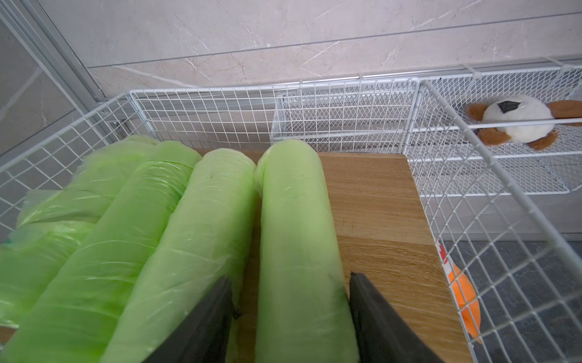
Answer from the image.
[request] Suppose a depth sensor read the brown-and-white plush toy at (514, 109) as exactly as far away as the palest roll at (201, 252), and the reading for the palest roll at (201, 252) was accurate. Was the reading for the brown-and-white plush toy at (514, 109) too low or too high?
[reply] too low
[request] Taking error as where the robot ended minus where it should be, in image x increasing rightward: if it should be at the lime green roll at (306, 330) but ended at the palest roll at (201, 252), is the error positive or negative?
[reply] negative
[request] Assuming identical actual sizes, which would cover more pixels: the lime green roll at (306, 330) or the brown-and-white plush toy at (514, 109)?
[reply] the lime green roll
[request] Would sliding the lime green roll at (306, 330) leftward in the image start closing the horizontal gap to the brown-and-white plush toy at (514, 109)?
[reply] no
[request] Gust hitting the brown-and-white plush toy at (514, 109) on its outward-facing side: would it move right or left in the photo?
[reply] left
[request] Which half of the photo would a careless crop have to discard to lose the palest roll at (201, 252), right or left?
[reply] left
